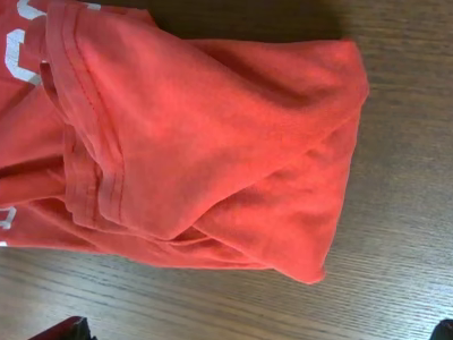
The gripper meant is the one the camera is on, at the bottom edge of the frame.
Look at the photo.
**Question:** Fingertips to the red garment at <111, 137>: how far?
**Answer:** 14.3 cm

